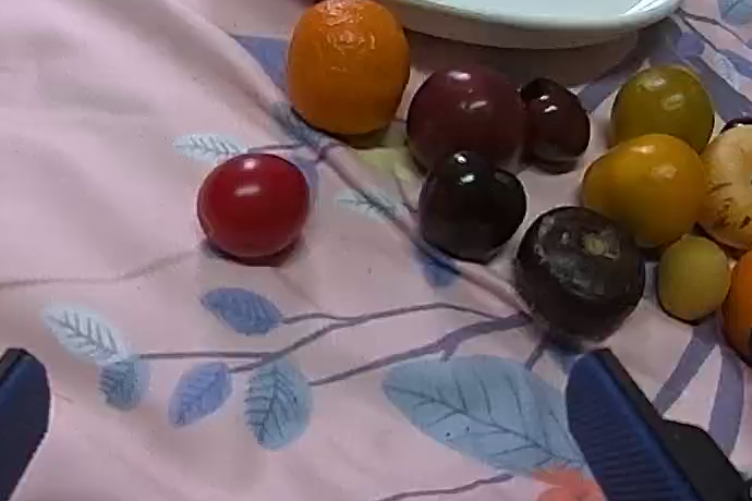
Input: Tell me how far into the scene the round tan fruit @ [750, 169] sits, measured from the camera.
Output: 7.8 inches.
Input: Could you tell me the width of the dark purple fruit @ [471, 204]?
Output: 1.2 inches.
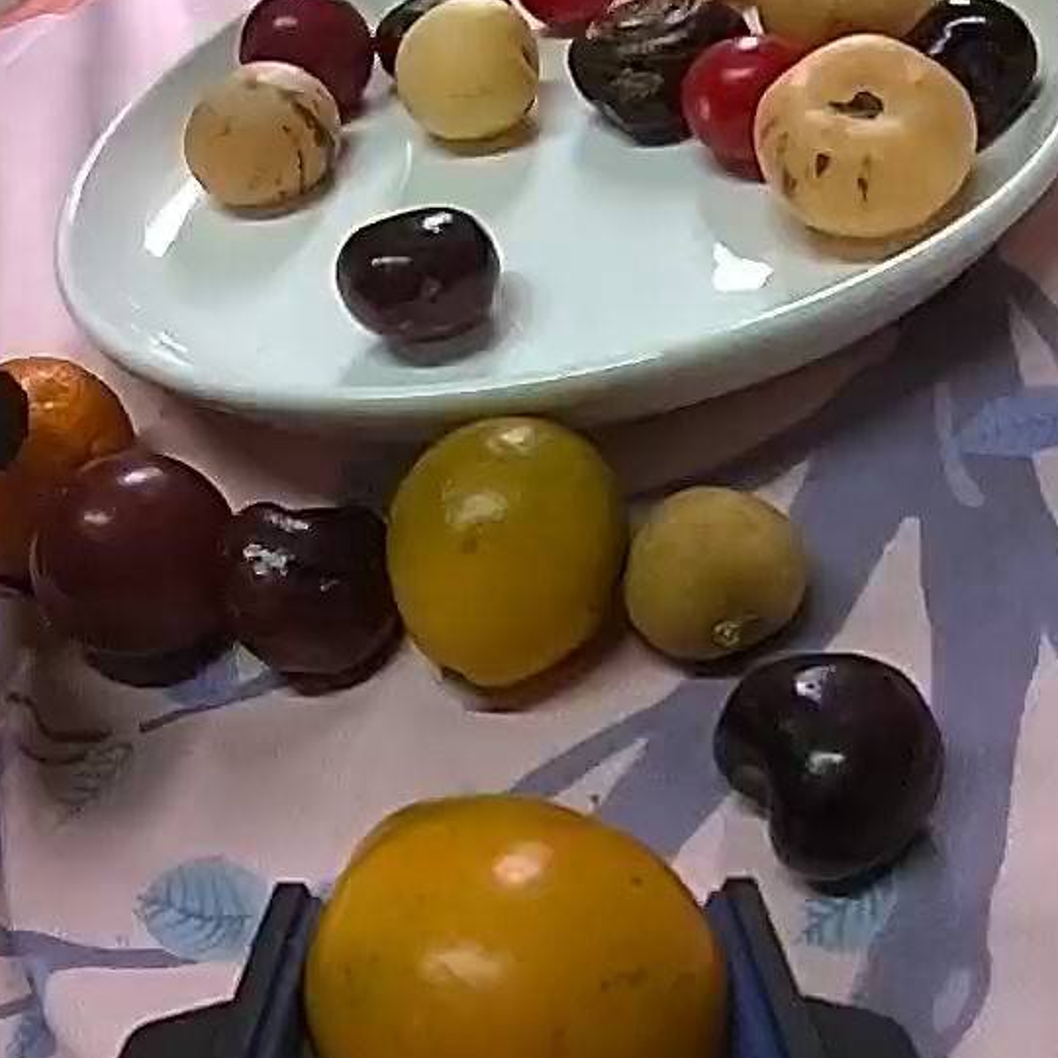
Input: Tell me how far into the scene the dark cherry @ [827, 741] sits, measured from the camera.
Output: 6.1 inches.
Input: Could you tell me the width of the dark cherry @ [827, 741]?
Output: 1.0 inches.
